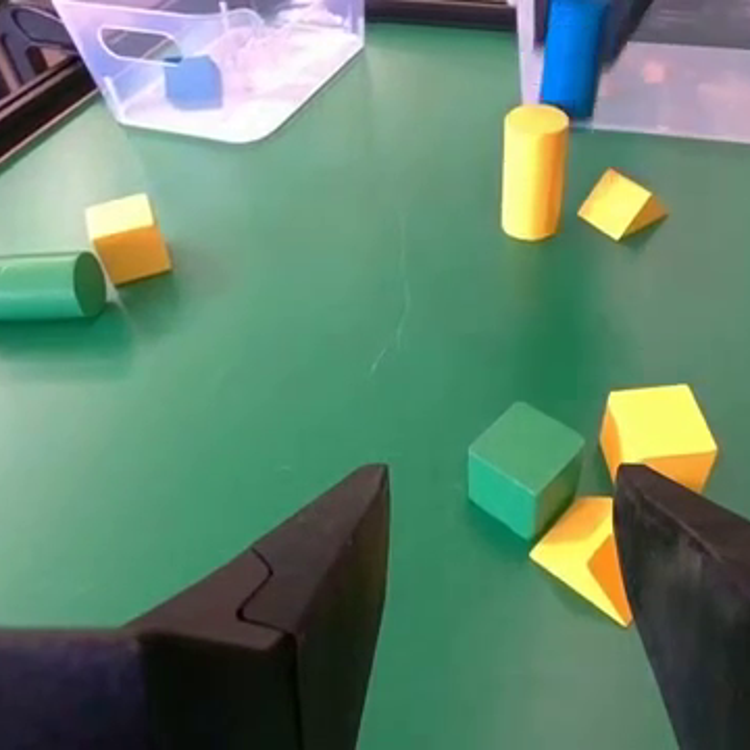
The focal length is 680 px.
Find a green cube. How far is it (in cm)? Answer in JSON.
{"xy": [526, 463], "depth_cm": 22.4}
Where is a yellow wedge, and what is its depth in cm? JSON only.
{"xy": [588, 561], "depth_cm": 21.4}
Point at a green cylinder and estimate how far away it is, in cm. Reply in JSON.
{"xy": [23, 286], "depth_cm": 31.0}
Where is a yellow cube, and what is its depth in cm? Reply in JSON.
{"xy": [657, 436], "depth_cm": 22.9}
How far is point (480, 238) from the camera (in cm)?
36.1
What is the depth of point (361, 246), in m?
0.359
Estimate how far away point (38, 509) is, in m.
0.256
